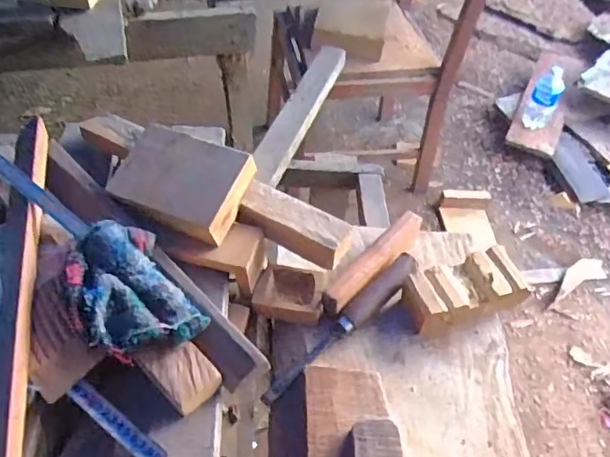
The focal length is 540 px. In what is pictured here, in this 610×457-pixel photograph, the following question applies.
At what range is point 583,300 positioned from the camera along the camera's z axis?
158.0 cm

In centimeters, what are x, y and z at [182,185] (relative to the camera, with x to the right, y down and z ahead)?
(-14.5, -5.1, 64.2)

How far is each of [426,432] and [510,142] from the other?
5.407 feet

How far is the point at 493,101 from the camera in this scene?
7.333 feet

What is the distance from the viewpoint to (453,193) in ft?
5.726

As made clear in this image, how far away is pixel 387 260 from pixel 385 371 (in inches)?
5.61

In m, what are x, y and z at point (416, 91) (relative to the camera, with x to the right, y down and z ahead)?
(0.327, -0.401, 1.580)

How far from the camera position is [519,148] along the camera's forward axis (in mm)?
1995

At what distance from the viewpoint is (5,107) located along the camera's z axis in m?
1.975

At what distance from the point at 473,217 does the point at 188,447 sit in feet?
4.602

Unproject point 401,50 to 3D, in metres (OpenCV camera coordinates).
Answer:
(0.275, -0.508, 1.538)

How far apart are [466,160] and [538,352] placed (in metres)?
0.795

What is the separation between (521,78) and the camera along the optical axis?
7.836 feet

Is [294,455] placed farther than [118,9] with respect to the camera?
No

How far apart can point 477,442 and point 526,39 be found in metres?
2.500

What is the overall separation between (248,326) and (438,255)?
289 mm

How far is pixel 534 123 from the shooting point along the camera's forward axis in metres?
1.982

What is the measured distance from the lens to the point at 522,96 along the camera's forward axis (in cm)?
221.6

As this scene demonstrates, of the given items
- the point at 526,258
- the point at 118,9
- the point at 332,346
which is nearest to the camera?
the point at 332,346

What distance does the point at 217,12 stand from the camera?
111.3cm

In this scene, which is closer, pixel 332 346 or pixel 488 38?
pixel 332 346

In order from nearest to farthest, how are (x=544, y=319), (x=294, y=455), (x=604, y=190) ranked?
(x=294, y=455) → (x=544, y=319) → (x=604, y=190)
